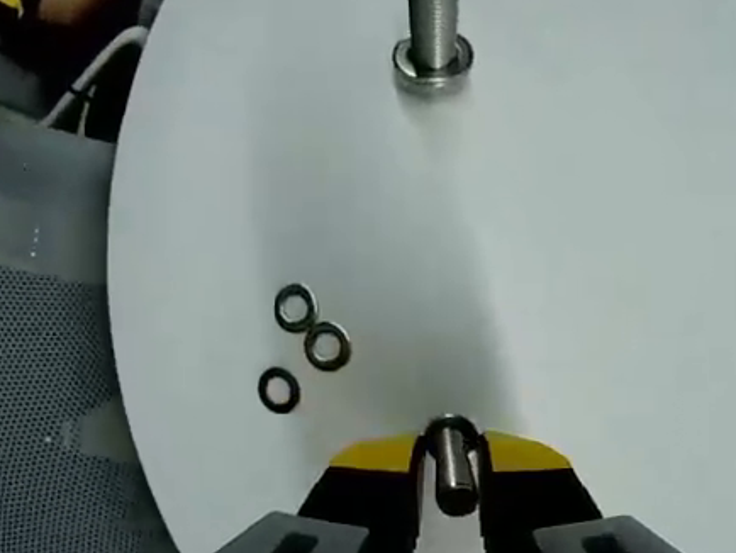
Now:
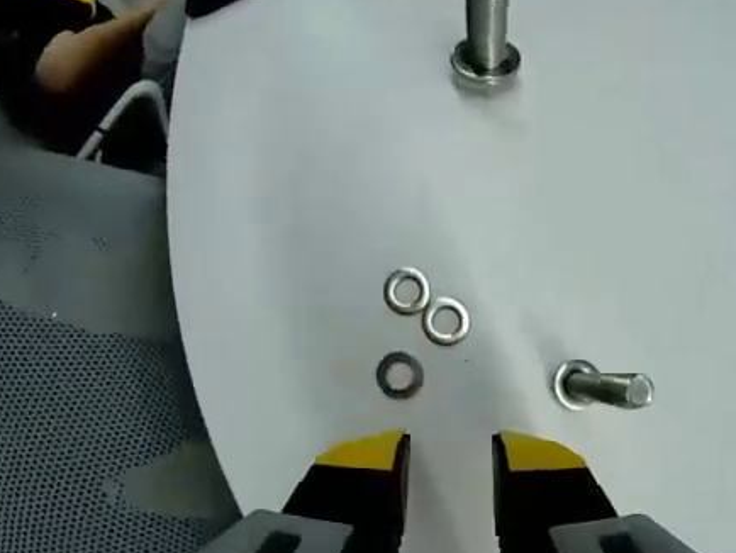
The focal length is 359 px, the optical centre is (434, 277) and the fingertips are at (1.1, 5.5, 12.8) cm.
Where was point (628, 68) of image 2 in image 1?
[611, 83]
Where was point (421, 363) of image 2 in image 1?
[298, 382]
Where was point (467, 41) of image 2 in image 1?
[410, 36]
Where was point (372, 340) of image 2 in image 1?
[259, 349]
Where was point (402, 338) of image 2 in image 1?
[286, 353]
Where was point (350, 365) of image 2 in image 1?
[238, 370]
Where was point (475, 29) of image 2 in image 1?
[418, 24]
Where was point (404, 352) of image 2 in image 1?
[284, 368]
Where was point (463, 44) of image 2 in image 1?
[408, 39]
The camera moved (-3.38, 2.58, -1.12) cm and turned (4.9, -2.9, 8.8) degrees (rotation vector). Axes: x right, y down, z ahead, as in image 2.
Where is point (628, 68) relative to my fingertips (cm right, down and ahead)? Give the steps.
Same point in image 1: (611, 83)
Lens distortion: too large to triangulate
Depth ≈ 17.2 cm
Right of the camera ≈ 12.1 cm
Down from the camera ≈ -13.0 cm
Offset = (right, down, depth) - fingertips = (12.1, -13.0, 17.2) - (1.1, 5.5, 12.8) = (11.0, -18.5, 4.4) cm
Between the fingers? no
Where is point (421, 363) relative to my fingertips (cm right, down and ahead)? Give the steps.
Same point in image 1: (298, 382)
Lens distortion: too large to triangulate
Depth ≈ 14.1 cm
Right of the camera = (x - centre x) * depth / focal length = (421 - 434) * 14.1 / 359 = -0.5 cm
Down from the camera = (y - centre y) * depth / focal length = (363 - 277) * 14.1 / 359 = 3.4 cm
Offset = (right, down, depth) - fingertips = (-0.5, 3.4, 14.1) - (1.1, 5.5, 12.8) = (-1.6, -2.1, 1.3) cm
Between the fingers? no
